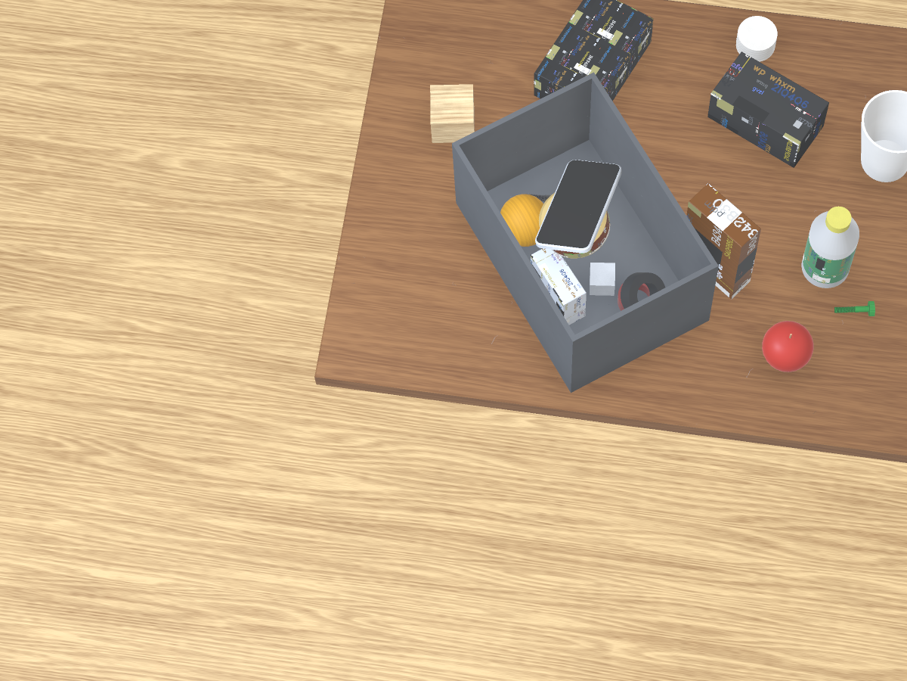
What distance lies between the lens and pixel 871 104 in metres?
3.009

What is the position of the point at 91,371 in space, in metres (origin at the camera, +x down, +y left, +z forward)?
(0.052, 0.611, 4.038)

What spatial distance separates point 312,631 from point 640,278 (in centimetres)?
113.6

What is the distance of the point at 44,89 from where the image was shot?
13.920 ft

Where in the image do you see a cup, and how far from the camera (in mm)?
(885, 136), 3095 mm

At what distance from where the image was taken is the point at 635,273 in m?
2.985

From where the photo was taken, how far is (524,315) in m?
3.024

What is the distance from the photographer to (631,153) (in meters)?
2.957

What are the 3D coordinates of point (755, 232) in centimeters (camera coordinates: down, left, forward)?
(-13.0, -36.4, 288.6)

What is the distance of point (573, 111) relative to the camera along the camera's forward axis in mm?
3017

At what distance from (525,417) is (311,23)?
0.839 metres

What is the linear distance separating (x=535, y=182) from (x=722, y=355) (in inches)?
13.14

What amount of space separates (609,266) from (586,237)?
0.135 m

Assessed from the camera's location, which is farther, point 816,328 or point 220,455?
point 220,455

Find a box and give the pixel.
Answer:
[767,109]

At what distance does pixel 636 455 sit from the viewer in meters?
3.952

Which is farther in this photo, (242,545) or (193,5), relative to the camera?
(193,5)

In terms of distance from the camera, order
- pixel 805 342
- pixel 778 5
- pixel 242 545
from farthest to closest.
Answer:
pixel 778 5, pixel 242 545, pixel 805 342

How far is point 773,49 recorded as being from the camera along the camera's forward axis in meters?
3.149
